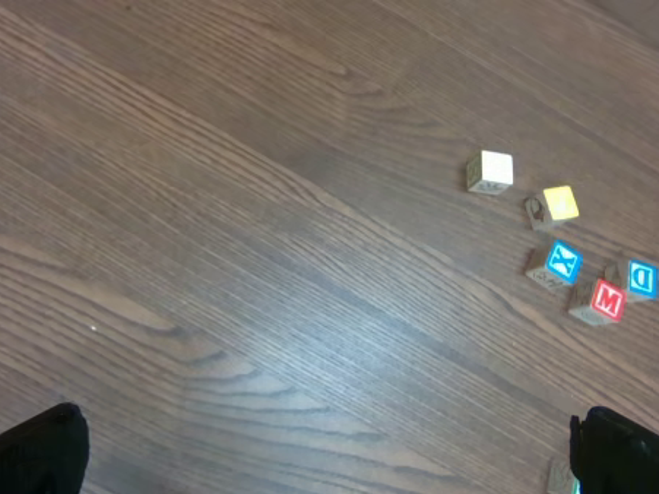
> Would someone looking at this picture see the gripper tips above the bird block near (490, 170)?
No.
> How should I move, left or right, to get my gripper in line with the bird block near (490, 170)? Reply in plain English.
Going by the photo, right.
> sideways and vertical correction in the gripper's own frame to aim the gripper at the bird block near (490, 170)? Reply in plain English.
Move 0.144 m to the right and 0.038 m down.
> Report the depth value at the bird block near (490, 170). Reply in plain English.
It's roughly 0.421 m from the lens.
